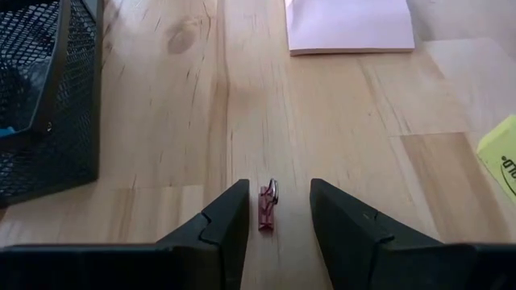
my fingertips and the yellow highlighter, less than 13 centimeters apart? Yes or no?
yes

